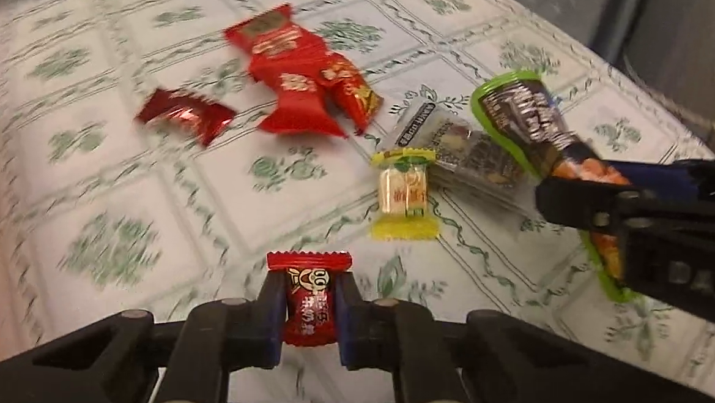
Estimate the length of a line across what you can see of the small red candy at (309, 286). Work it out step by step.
Actual size ≈ 2.9 cm
Opposite edges: (309, 252), (309, 346)
Size in pixels = 346 − 252 = 94 px
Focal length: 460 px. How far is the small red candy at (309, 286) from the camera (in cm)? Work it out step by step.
Distance = focal length × actual size / size in pixels = 460 × 2.9 / 94 = 14.2 cm
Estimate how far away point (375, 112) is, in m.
0.260
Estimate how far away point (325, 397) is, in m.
0.160
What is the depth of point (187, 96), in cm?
25.2
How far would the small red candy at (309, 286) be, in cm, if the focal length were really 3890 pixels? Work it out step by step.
Distance = focal length × actual size / size in pixels = 3890 × 2.9 / 94 = 120.0 cm
